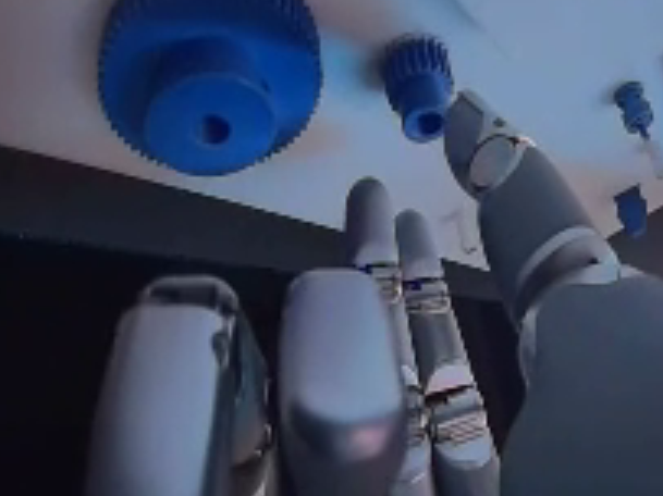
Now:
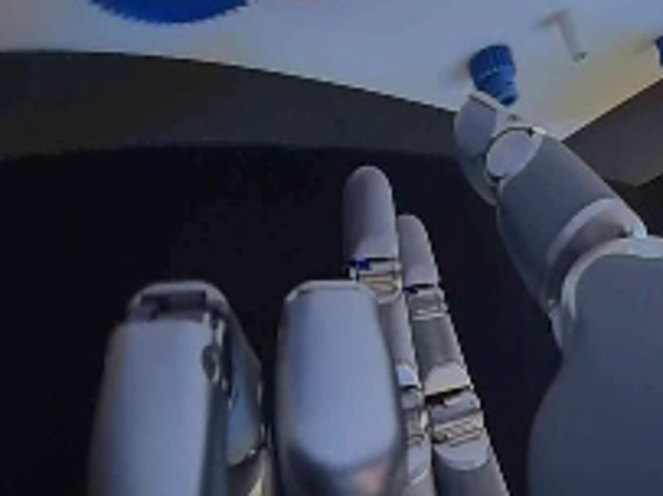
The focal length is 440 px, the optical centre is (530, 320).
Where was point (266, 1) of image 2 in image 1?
[270, 157]
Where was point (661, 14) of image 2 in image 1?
[618, 175]
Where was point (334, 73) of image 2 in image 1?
[323, 218]
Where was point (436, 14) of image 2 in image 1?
[412, 178]
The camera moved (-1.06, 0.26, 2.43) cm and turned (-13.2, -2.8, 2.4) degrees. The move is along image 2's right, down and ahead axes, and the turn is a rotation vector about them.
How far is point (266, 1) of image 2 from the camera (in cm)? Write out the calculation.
Same point in image 1: (270, 157)
Lens distortion: too large to triangulate
Depth by eye ≈ 10.7 cm
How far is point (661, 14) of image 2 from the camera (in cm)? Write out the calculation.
Same point in image 1: (618, 175)
Lens distortion: too large to triangulate
Depth by eye ≈ 21.5 cm
